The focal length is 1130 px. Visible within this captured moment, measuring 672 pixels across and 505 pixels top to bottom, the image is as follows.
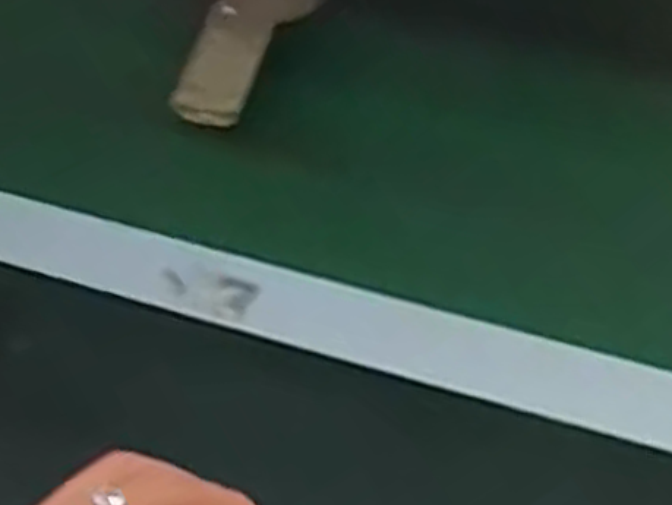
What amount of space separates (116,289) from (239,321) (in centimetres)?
6.5

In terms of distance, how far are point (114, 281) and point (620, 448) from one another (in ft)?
0.806

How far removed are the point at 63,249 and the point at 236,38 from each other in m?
0.149

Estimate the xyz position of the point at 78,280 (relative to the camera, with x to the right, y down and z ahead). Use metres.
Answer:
(-0.122, 0.013, 0.546)

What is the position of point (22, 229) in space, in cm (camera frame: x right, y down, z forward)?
(-15.4, -1.1, 57.1)

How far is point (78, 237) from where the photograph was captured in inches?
21.89

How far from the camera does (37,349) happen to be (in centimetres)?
52.4

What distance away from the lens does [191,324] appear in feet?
1.700

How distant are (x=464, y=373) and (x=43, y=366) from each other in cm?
19.1

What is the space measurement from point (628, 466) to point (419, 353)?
103mm

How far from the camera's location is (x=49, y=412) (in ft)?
1.688

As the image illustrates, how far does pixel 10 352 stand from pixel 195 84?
16.2 centimetres

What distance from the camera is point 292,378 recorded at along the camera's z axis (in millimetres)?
504

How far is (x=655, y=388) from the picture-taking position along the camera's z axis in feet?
1.595

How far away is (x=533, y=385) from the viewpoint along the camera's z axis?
49.0 centimetres

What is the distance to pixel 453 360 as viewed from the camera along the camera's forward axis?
0.499m

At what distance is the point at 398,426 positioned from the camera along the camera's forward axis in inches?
19.19

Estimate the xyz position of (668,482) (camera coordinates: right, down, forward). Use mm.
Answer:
(138, 96, 461)
